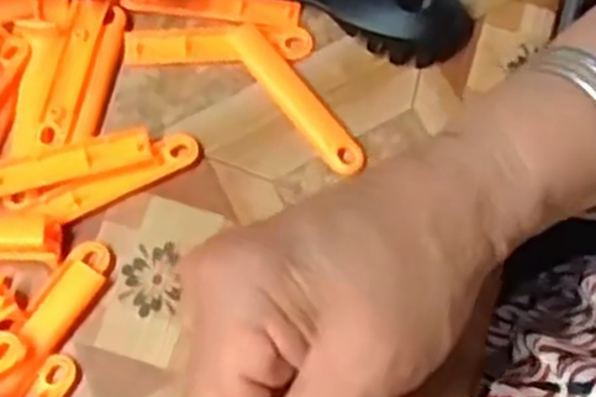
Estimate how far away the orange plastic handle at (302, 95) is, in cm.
35.7
